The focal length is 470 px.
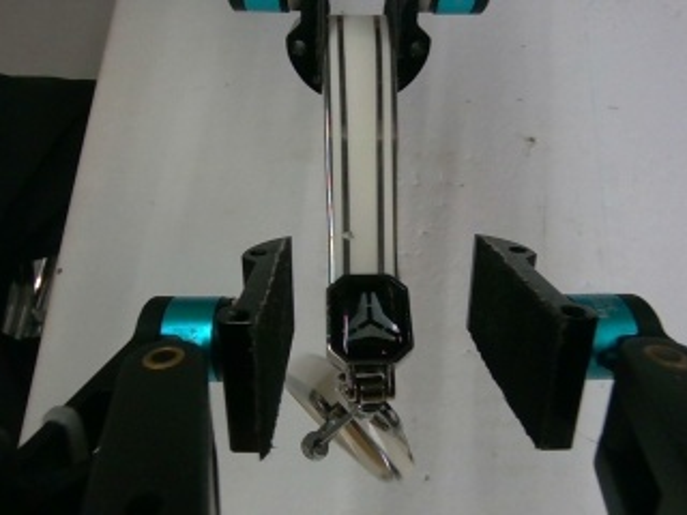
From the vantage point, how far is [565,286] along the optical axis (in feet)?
0.824

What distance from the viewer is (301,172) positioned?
26.3cm

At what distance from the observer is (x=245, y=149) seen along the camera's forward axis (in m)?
0.266

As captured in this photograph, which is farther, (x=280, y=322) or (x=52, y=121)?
(x=52, y=121)

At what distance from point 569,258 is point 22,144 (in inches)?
16.89

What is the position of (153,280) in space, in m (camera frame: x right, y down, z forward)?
(-0.100, 0.012, 0.244)

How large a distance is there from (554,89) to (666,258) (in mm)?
117

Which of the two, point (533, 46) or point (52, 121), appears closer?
point (533, 46)

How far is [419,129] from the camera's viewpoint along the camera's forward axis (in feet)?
0.896

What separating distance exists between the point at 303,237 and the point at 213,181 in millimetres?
61

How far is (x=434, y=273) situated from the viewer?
250mm

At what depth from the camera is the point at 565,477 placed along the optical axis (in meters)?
0.226

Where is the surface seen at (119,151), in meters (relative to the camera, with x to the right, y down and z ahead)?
(-0.128, -0.061, 0.263)

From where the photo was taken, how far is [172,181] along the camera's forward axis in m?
0.259

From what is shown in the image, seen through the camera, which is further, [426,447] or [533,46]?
[533,46]

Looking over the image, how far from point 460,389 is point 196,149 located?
7.65 inches

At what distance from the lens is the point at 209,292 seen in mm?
243
